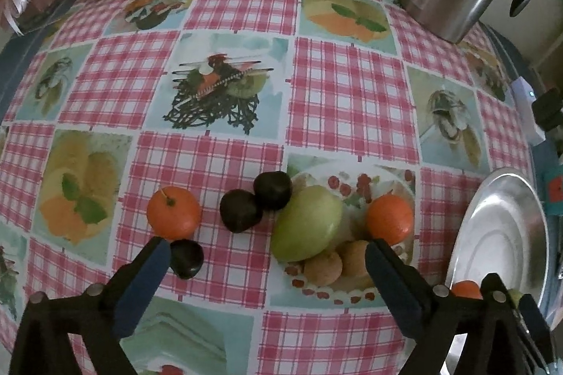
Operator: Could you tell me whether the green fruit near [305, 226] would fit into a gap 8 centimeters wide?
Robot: yep
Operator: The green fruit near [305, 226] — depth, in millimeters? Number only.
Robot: 136
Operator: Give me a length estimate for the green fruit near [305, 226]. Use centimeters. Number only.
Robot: 5.2
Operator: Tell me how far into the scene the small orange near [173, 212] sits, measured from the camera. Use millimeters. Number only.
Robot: 141
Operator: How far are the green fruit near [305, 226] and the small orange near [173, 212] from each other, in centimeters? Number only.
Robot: 8.1
